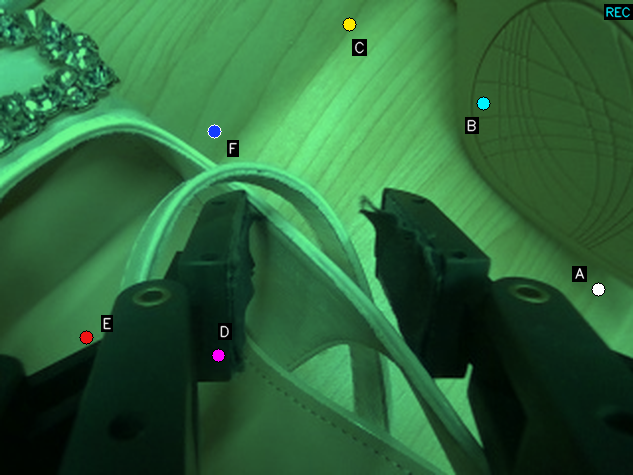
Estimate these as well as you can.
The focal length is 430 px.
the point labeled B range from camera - 15 cm
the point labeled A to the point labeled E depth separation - 5 cm
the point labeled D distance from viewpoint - 8 cm
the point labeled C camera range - 17 cm
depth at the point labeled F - 15 cm
